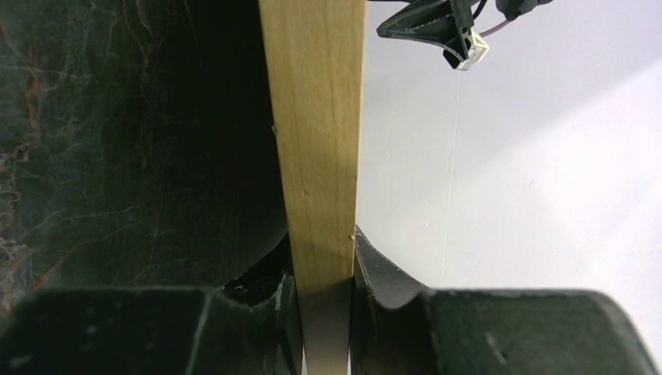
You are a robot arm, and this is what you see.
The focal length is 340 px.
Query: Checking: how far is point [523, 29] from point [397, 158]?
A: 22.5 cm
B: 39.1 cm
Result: B
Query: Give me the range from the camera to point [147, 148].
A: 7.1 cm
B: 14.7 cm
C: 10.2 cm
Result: B
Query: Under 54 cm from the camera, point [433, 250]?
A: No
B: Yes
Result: A
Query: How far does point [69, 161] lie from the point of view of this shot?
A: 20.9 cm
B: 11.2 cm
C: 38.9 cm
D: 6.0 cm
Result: B
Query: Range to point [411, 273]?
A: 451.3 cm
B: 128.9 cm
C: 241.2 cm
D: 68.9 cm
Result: D
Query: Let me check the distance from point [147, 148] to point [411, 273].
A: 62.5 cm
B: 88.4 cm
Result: A
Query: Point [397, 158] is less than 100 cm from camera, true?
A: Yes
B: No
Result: A
